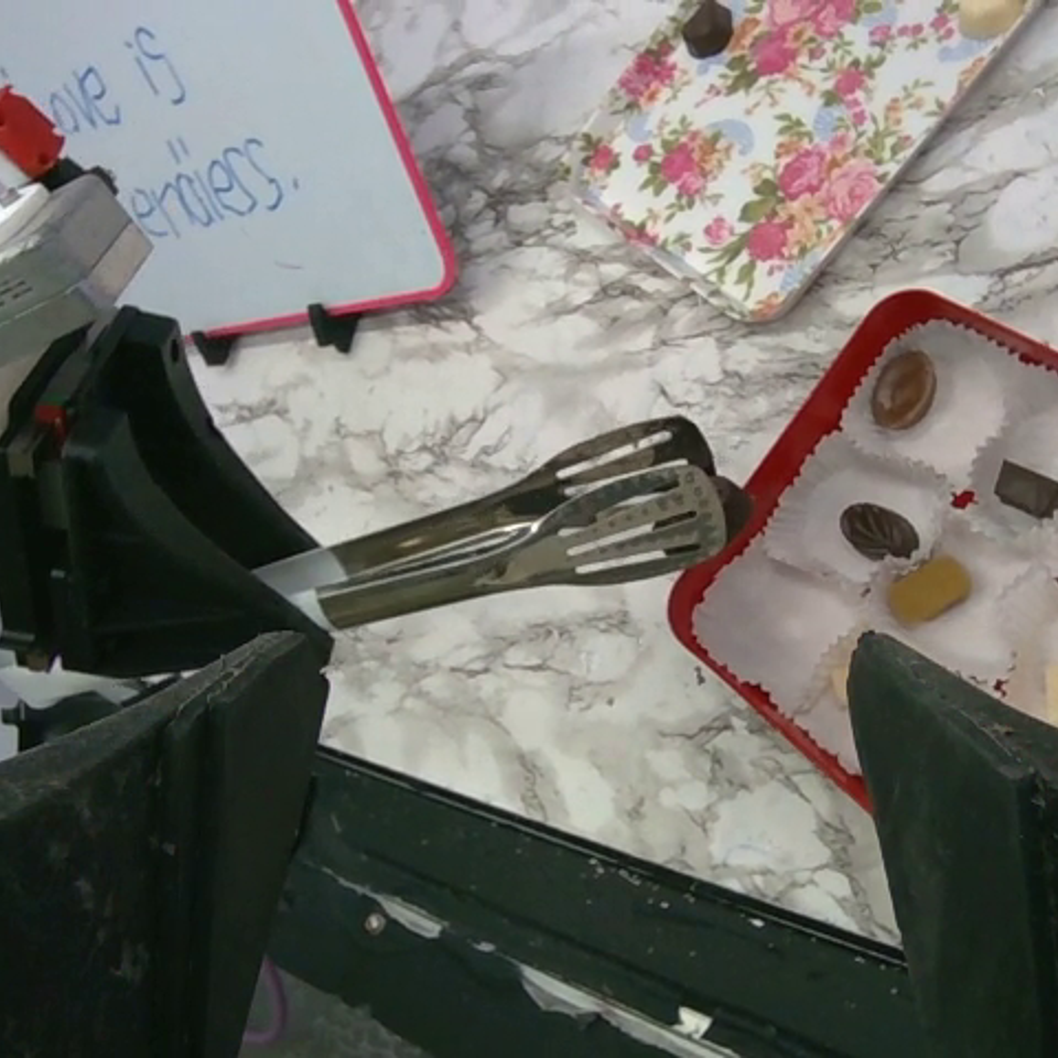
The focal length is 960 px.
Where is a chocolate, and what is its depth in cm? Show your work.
Location: (909, 380)
Opposite edges: (903, 353), (903, 428)
Apparent size = 428 - 353 = 75 px
True size ≈ 3.4 cm
Depth = focal length · true size / apparent size = 960 · 3.4 / 75 = 43.5 cm
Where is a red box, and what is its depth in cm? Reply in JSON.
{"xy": [915, 307], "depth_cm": 41.4}
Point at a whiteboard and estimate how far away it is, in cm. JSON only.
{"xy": [214, 98], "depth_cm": 62.1}
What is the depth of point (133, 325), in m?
0.303
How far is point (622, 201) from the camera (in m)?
0.586
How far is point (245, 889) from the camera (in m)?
0.119
